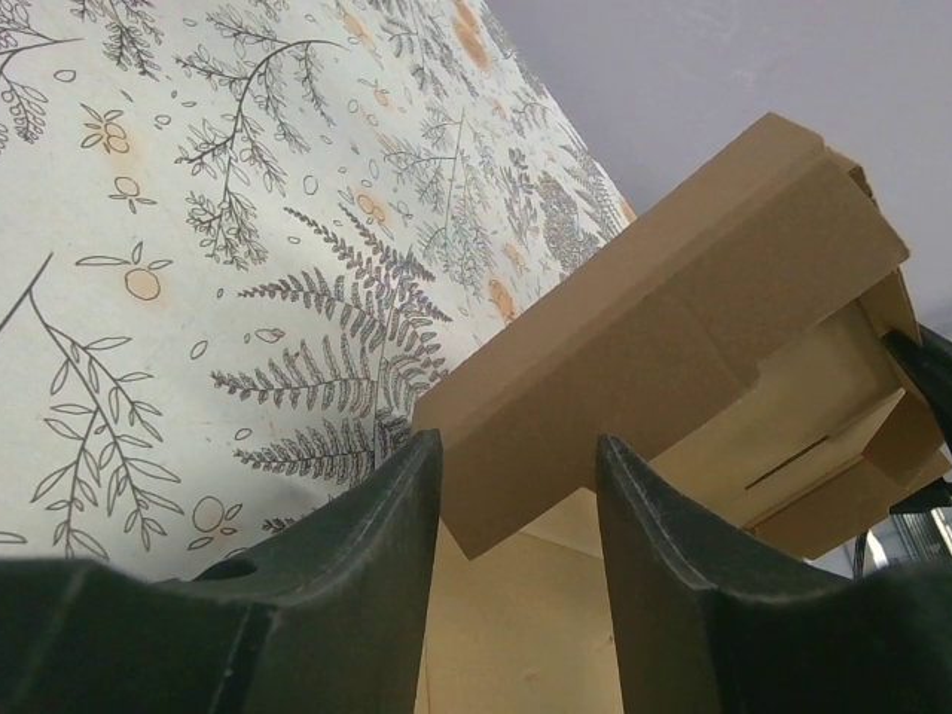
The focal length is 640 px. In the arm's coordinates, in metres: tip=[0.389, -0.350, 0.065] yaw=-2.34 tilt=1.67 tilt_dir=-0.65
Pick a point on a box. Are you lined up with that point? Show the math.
Box: at (696, 350)
Spot straight below the gripper: (478, 467)
Gap right in the image ≈ 0.012 m
Gap up in the image ≈ 0.015 m
Image right, in the arm's axes = (cos(yaw), sin(yaw)) = (cos(-2.34), sin(-2.34)) = (-0.696, -0.718)
Image up, in the arm's axes = (-sin(yaw), cos(yaw)) = (0.718, -0.696)
Move = gap right * image right + gap up * image up = 0.012 * (-0.696, -0.718) + 0.015 * (0.718, -0.696) = (0.002, -0.019) m
Target = tip + move = (0.389, -0.350) + (0.002, -0.019) = (0.391, -0.369) m
Length of the move = sqrt(0.002^2 + (-0.019)^2) = 0.019 m
Lined up (within 0.02 m)? 0.019 < 0.02, so yes
